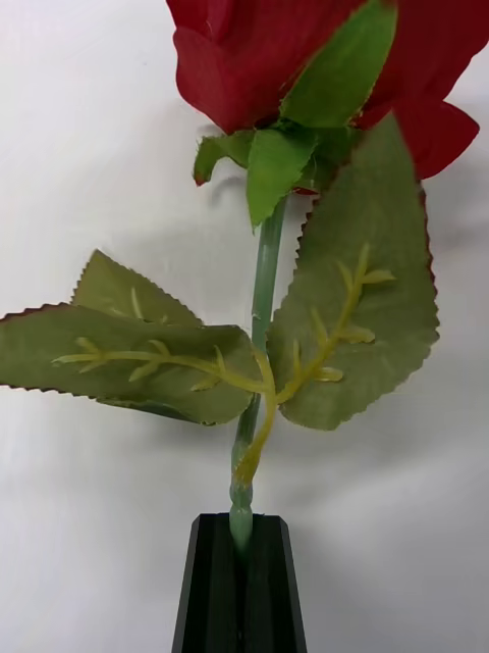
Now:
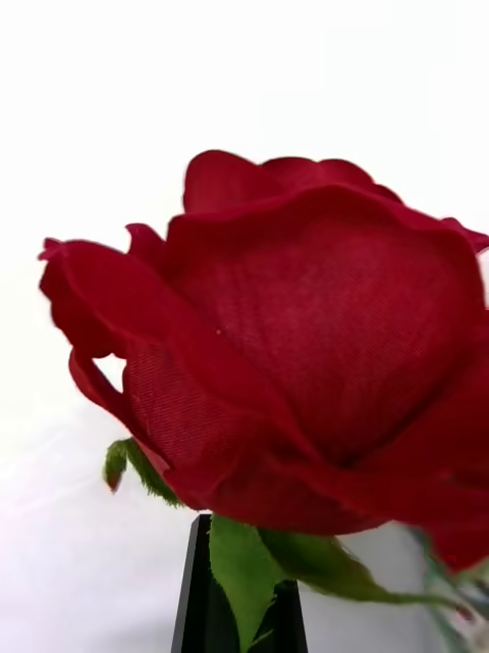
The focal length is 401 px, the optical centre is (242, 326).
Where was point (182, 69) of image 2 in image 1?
out of view
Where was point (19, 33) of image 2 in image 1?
out of view
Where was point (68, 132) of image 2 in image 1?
out of view
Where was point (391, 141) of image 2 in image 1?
out of view
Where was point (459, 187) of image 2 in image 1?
out of view
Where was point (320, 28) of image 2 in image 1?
out of view
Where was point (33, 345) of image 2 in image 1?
[124, 176]
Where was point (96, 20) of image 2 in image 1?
out of view
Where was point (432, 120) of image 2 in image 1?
out of view
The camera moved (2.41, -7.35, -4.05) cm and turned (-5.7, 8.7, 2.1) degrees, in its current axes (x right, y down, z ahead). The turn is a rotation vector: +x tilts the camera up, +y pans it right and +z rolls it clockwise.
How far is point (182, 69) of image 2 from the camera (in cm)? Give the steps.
Same point in image 1: out of view, so can't triangulate
Estimated depth ≈ 18.7 cm
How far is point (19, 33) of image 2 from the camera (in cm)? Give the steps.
Same point in image 1: out of view, so can't triangulate
Estimated depth ≈ 18.2 cm
